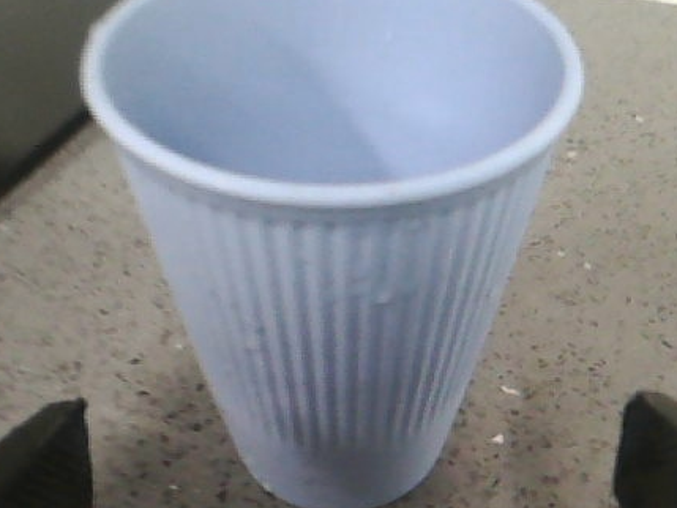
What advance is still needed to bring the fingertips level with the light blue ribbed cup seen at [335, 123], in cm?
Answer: 7.7
